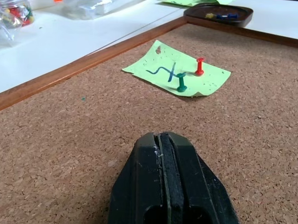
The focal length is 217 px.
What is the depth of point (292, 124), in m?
0.133
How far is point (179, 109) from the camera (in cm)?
14.8
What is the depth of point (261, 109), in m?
0.145
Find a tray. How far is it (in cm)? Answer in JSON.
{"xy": [219, 13], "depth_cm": 32.4}
